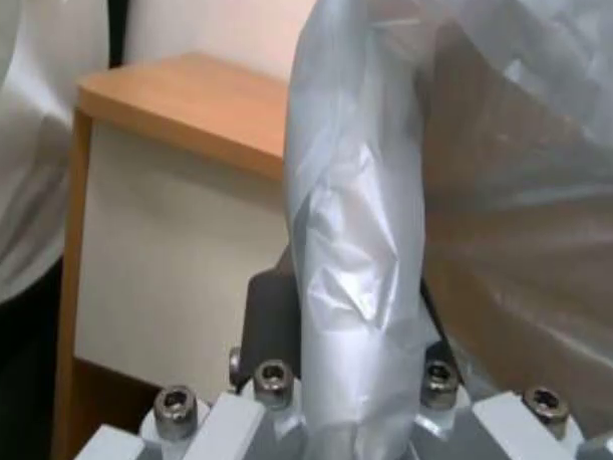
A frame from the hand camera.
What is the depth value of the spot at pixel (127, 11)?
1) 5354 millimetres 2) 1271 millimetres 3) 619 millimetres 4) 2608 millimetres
3) 619 millimetres

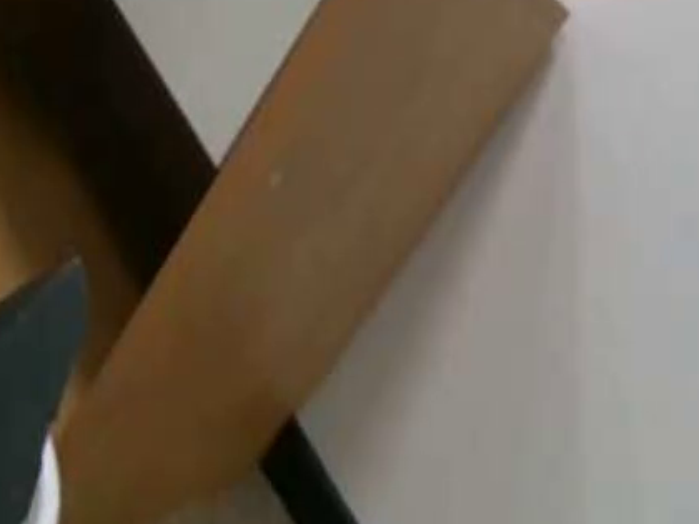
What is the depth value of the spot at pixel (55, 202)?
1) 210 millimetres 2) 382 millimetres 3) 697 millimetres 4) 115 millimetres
3) 697 millimetres

